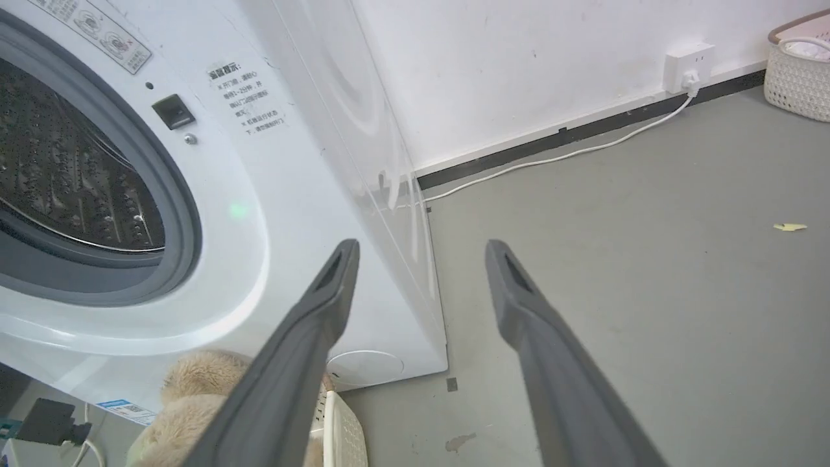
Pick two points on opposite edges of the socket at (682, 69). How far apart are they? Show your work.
True size ~ 10.6 cm
Edges: (664, 74), (713, 61)
Size in pixels = sqrt((713 - 664)**2 + (74 - 61)**2) = 51 px
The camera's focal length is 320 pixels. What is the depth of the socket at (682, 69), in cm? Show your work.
Distance from the camera = focal length * true size / size in pixels = 320 * 10.6 / 51 = 66.5 cm
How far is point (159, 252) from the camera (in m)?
0.43
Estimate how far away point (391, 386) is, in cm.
52.2
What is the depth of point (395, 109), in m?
0.74
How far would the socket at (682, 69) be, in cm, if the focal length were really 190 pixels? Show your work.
Distance from the camera = focal length * true size / size in pixels = 190 * 10.6 / 51 = 39.5 cm
